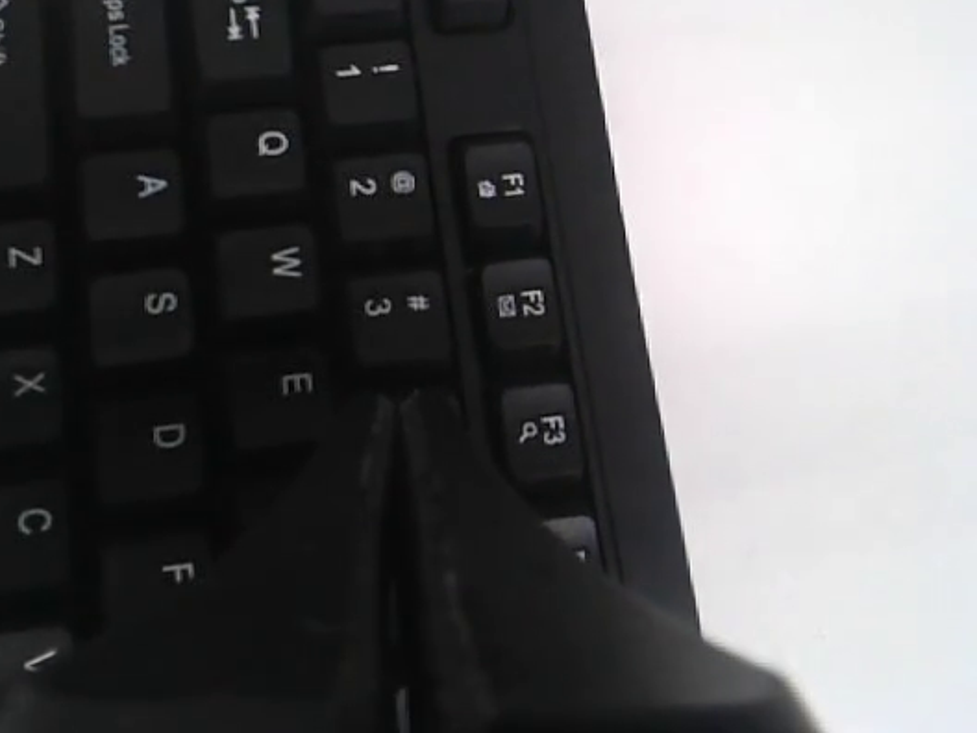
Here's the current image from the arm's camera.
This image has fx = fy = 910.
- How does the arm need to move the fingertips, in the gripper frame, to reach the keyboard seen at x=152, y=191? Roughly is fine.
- 4 cm left / 3 cm up / 3 cm forward
